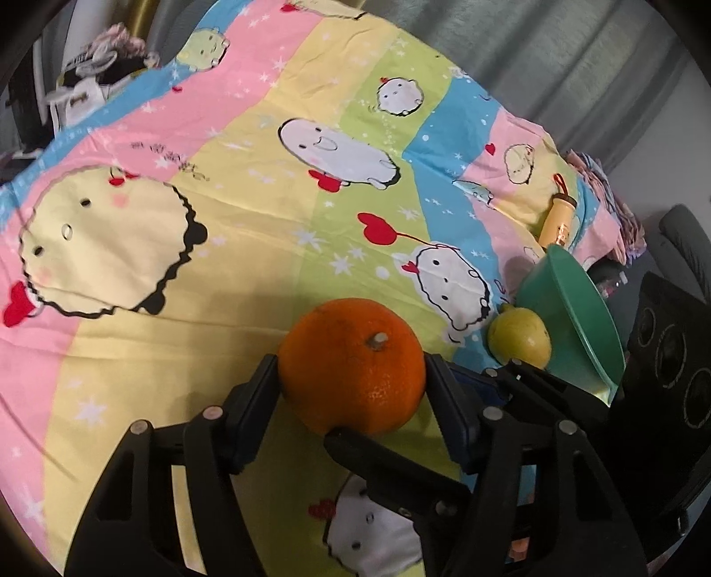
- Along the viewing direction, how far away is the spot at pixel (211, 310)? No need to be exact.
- 135mm
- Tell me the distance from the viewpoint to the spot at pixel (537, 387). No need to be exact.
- 122mm
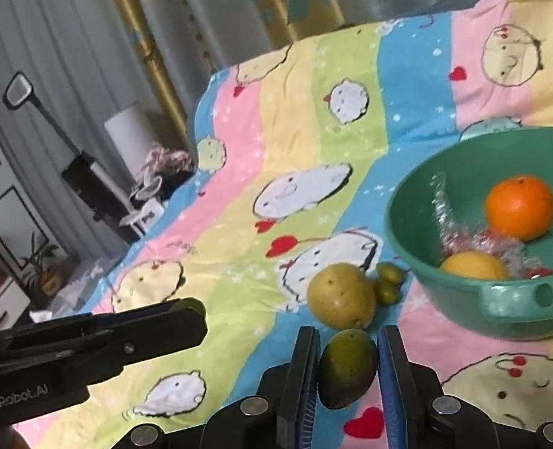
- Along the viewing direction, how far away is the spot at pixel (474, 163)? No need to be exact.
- 305mm
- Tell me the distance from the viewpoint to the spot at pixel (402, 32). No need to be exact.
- 513mm
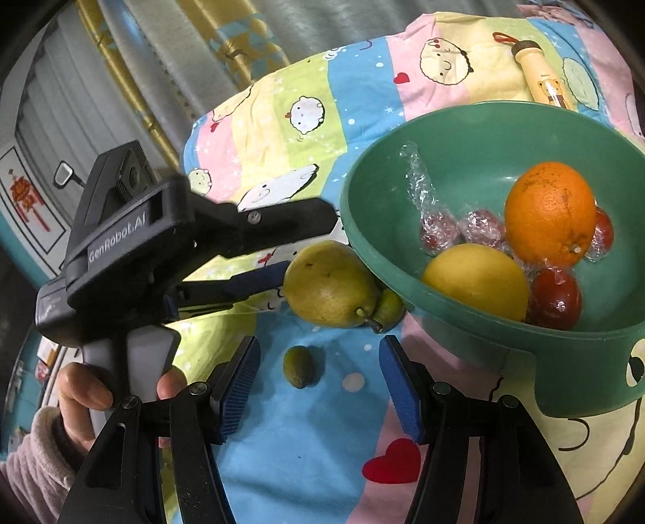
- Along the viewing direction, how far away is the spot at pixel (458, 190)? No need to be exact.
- 175mm
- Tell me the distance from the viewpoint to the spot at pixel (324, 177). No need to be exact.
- 343mm
